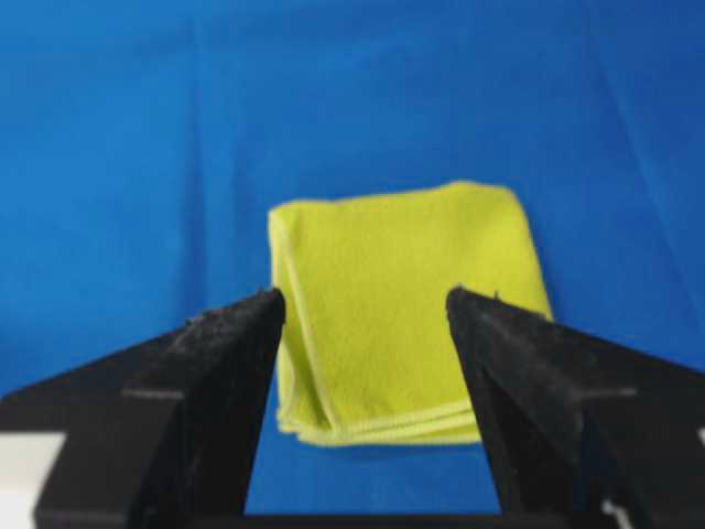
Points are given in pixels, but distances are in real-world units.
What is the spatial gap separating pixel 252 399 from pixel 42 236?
14.01 inches

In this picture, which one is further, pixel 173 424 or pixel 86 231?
pixel 86 231

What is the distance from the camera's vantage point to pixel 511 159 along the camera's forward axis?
0.464 meters

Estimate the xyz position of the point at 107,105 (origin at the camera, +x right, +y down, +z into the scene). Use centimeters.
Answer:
(-16.6, -11.7, 49.4)

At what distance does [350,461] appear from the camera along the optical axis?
367mm

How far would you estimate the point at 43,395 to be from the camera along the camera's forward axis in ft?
0.289

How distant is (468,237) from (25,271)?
26.3 cm

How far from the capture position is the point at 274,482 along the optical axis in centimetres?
36.3

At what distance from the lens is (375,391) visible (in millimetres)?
368

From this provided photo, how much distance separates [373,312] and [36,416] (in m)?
0.313

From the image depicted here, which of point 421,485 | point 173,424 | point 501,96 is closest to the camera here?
point 173,424

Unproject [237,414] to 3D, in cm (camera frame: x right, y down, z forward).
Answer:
(-1.9, 2.4, 12.5)

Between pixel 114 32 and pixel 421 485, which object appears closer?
pixel 421 485

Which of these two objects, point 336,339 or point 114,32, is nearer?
point 336,339

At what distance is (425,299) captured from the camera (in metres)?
0.396

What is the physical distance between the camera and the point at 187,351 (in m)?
0.107

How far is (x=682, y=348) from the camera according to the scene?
39.5 centimetres

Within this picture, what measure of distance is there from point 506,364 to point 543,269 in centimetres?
32.1

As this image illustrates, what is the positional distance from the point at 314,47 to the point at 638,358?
1.499ft

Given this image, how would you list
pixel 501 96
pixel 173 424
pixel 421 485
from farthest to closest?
1. pixel 501 96
2. pixel 421 485
3. pixel 173 424

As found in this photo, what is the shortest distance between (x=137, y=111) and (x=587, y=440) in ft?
1.509

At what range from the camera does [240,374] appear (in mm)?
117

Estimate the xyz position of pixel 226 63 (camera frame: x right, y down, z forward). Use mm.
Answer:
(-87, -151, 512)
